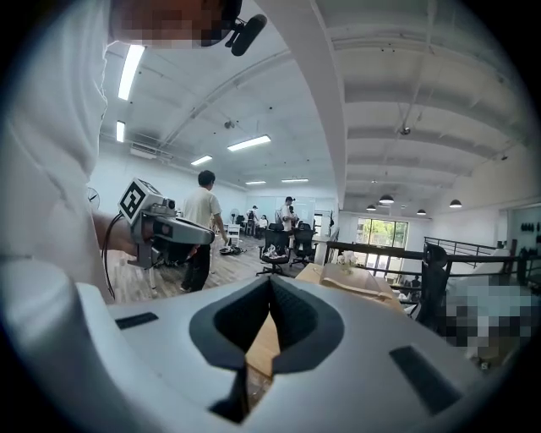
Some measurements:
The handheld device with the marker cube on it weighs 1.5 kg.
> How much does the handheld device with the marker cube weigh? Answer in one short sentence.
The handheld device weighs 1.5 kg.
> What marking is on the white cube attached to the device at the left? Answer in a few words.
A black-and-white square marker
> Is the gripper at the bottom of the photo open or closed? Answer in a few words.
Partly open, tips close together
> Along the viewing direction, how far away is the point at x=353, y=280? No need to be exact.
0.6 meters.
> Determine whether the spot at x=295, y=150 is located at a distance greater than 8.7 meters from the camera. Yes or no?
No.
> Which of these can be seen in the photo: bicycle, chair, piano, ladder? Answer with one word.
Chair
